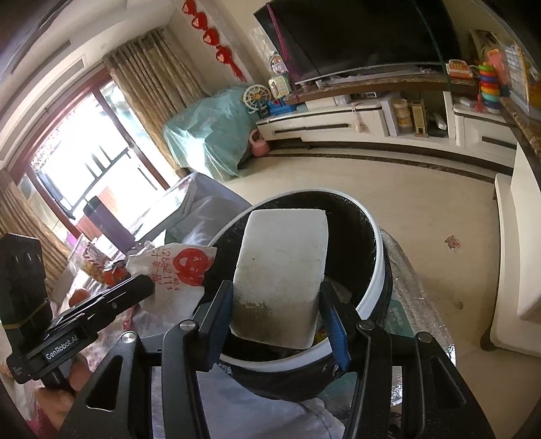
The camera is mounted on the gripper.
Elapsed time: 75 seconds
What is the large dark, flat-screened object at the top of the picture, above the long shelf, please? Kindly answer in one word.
Television

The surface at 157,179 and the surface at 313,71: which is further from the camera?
surface at 157,179

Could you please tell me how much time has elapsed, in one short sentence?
The elapsed time is 75 seconds.

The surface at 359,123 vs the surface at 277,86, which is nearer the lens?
surface at 359,123

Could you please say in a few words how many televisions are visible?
One television

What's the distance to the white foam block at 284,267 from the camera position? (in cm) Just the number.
10.4

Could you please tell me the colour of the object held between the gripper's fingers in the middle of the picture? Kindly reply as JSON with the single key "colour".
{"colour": "white"}

